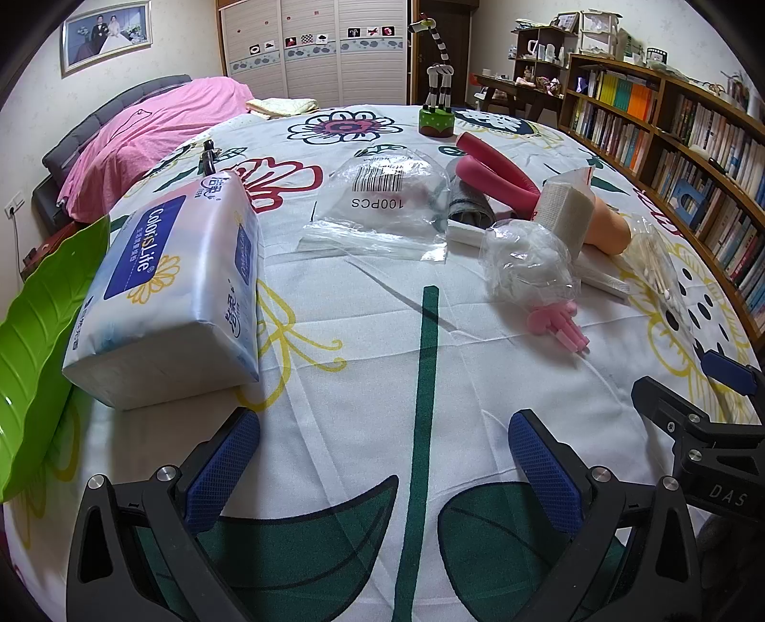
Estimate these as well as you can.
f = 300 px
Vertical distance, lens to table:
11 cm.
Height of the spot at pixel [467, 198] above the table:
2 cm.
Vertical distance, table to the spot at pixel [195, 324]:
5 cm.
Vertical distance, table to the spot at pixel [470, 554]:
0 cm.
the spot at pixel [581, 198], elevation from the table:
5 cm.
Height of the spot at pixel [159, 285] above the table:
5 cm.
